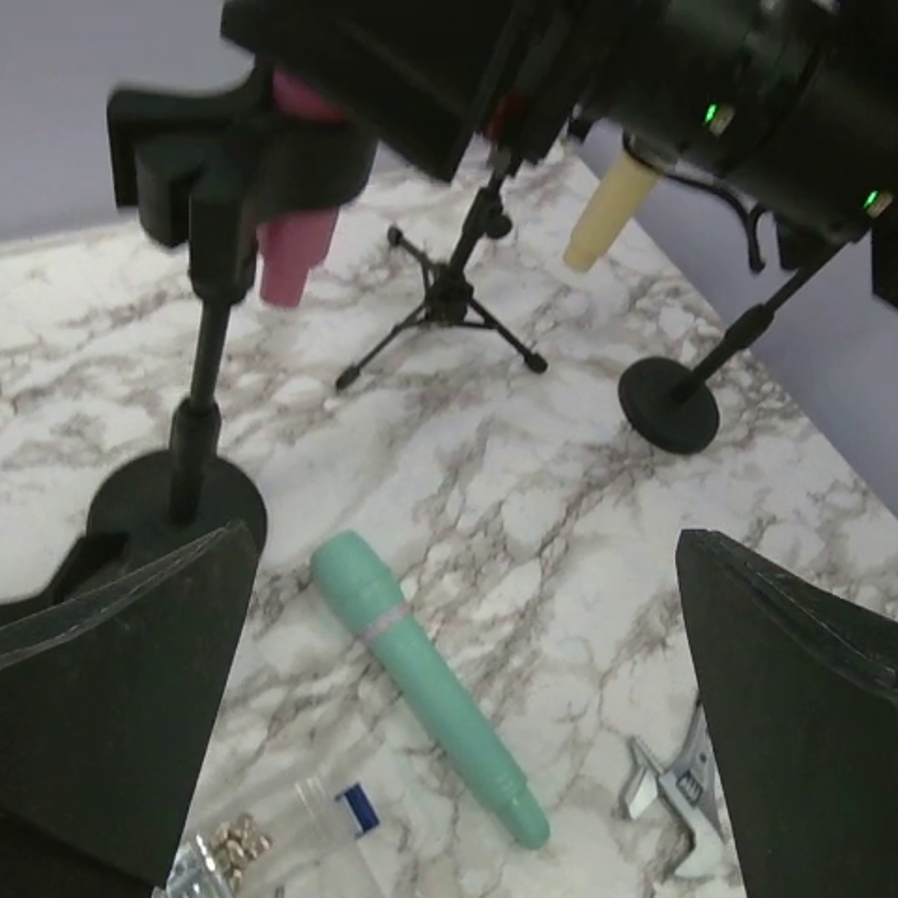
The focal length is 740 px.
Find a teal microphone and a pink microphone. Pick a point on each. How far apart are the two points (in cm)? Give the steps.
Teal microphone: pixel (356, 580), depth ≈ 47.1 cm
Pink microphone: pixel (294, 242), depth ≈ 29.1 cm
Gap in the image plane ≈ 16.5 cm
Depth gap = 47.1 - 29.1 = 18.0 cm
Straight-line distance = √(gap in the image plane² + depth gap²) = √(16.5² + 18.0²) = 24.4 cm
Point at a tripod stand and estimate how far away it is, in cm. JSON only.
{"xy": [448, 304], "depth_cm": 61.0}
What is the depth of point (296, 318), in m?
0.612
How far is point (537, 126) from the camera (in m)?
0.212
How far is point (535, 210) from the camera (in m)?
0.816
